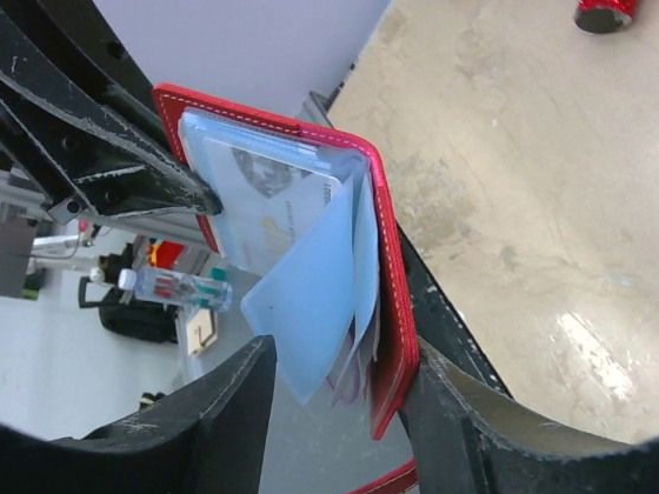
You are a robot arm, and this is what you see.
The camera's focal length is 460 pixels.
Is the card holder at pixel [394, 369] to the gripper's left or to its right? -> Looks like right.
